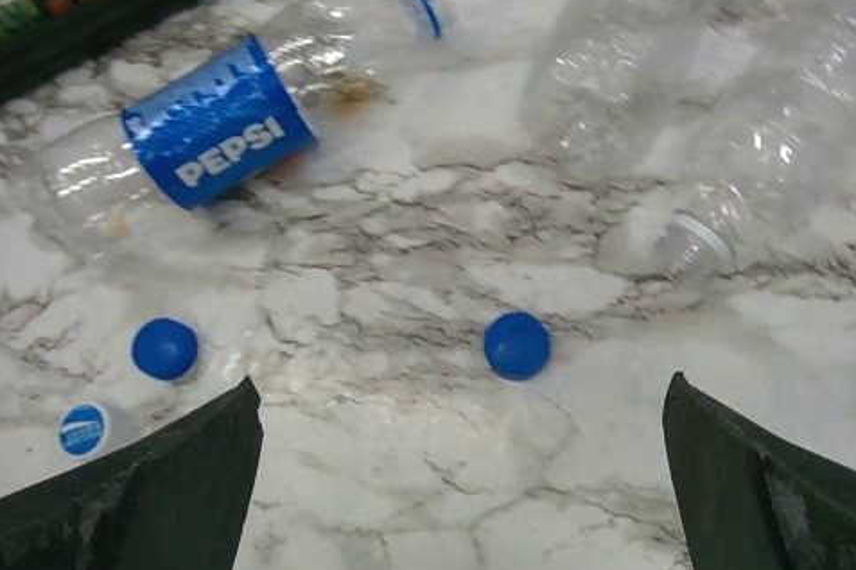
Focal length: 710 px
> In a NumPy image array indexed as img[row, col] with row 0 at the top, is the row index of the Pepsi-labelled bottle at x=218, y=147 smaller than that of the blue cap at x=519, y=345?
yes
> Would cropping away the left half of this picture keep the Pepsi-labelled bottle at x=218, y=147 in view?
no
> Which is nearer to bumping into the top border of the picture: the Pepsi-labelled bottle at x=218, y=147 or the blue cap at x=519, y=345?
the Pepsi-labelled bottle
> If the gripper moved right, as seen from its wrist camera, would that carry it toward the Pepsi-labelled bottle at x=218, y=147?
no
